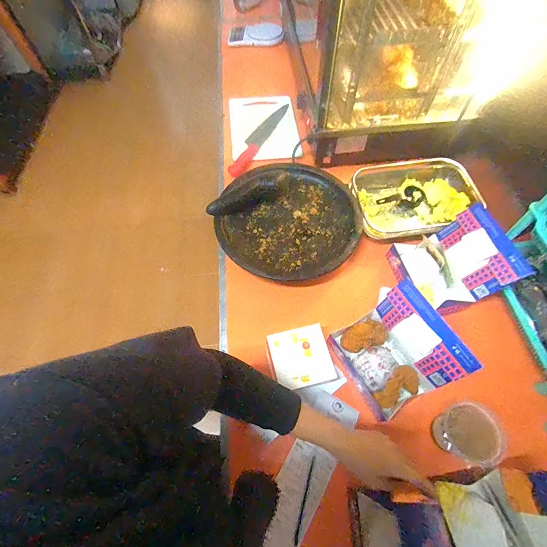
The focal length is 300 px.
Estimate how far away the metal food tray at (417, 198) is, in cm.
76.6
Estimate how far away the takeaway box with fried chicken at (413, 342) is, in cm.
54.0
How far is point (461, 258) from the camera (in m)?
0.556
